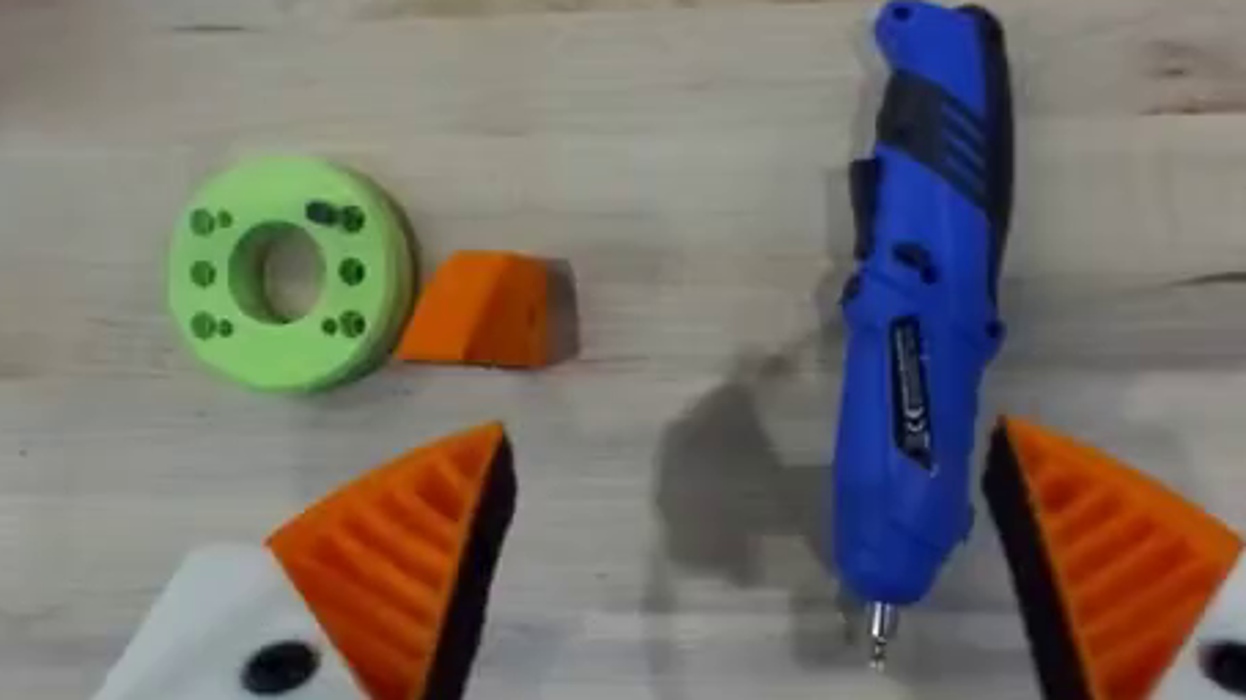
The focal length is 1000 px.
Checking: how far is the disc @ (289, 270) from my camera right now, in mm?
386 mm

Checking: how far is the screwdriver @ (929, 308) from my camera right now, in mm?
327 mm

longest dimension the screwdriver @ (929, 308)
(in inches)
7.8 in

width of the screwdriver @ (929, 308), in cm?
5.3 cm

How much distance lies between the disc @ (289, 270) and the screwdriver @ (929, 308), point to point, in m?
0.243 m

